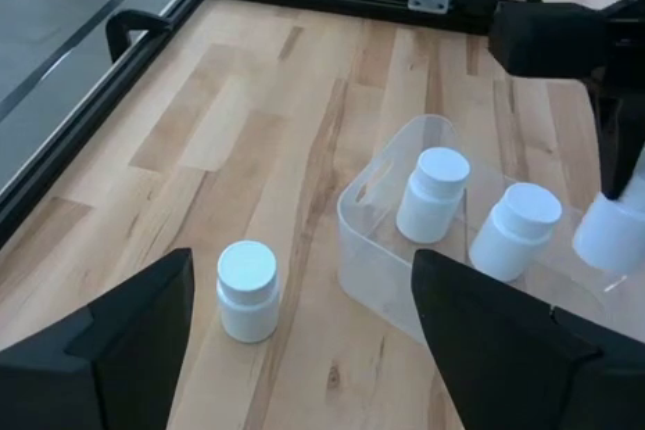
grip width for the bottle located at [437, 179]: 4.0 centimetres.
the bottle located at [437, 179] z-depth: 32.2 centimetres.
